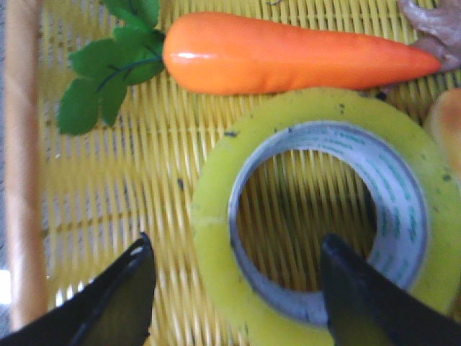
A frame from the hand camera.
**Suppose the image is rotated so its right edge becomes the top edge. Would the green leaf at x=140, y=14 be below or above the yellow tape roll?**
Below.

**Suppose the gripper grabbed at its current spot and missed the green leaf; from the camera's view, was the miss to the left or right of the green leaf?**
Right.

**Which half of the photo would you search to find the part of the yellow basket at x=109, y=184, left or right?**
Left.

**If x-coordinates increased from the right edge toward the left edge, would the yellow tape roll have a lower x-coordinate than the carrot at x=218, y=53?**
Yes.

